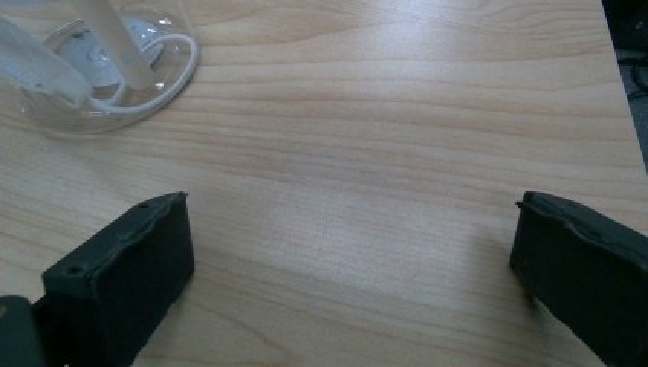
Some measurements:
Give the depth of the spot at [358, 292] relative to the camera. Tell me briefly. Maybe 9.2 cm.
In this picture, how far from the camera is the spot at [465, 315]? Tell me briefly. Around 9.0 cm.
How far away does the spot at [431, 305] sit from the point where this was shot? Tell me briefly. It's roughly 9.1 cm from the lens.
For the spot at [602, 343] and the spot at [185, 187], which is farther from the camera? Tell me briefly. Probably the spot at [185, 187].
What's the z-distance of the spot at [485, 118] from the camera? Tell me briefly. Around 11.9 cm.
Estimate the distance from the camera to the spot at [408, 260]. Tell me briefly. Estimated at 9.6 cm.
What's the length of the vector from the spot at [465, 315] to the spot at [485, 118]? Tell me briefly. Roughly 6.9 cm.
